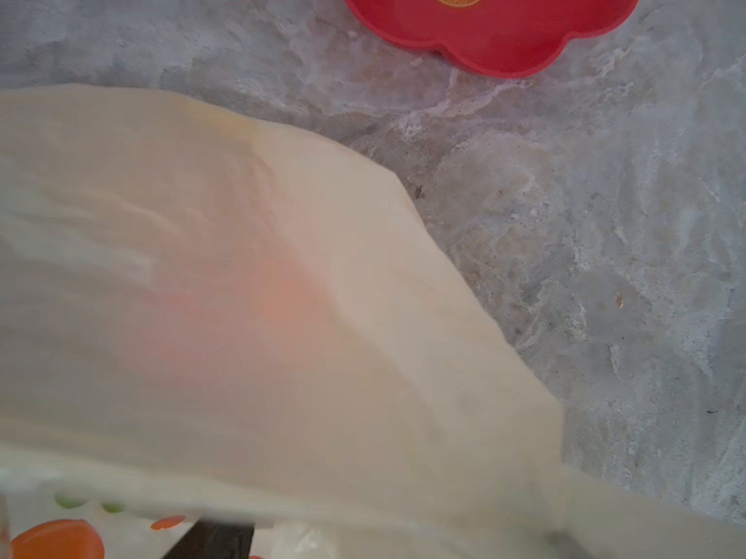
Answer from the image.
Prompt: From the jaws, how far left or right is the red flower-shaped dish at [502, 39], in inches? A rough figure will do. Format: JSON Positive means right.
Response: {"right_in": 4}

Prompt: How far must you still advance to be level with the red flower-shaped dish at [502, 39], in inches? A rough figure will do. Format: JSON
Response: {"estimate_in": 10}

